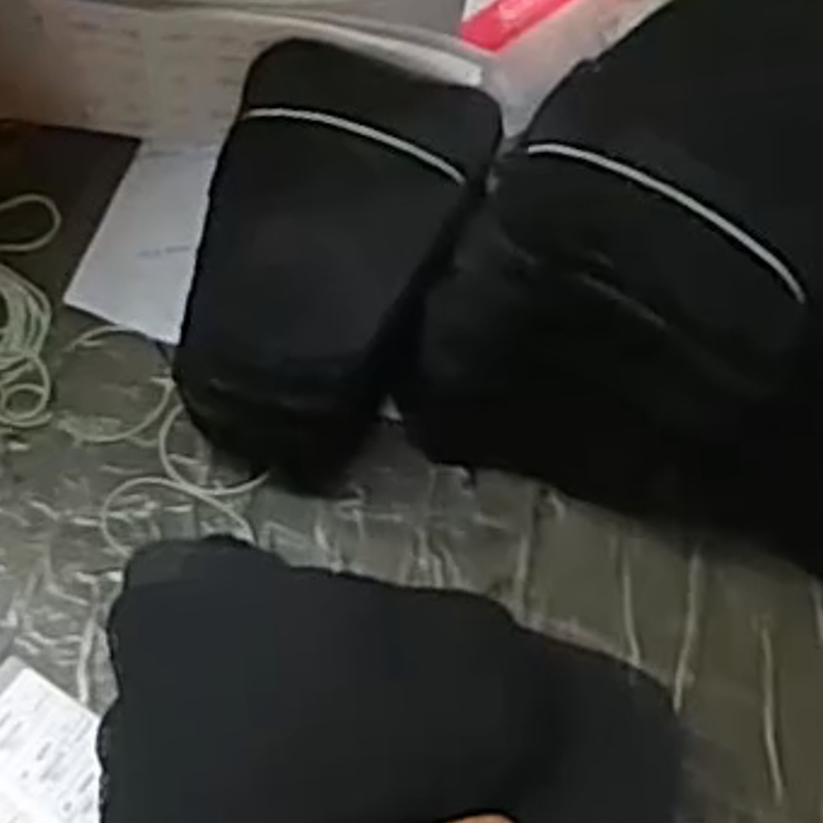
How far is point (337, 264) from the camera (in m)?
0.510
